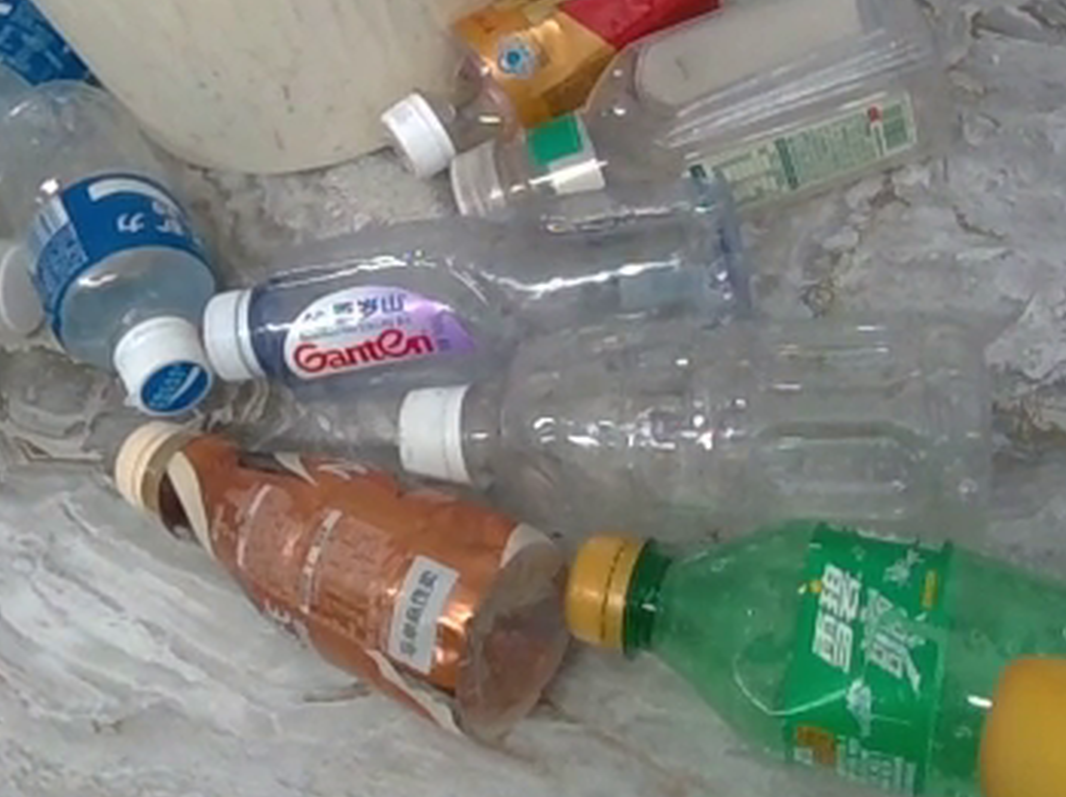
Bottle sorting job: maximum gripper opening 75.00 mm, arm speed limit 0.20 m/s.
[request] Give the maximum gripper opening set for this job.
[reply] 75.00 mm
[request] How wide must the gripper open to fit around the brown bottle located at (x=365, y=581), in inches?
[reply] ~2.0 inches
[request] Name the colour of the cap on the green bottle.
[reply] Orange-yellow
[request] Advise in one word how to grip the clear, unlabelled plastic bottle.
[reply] Gently
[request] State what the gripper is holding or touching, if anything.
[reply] Nothing that can be seen
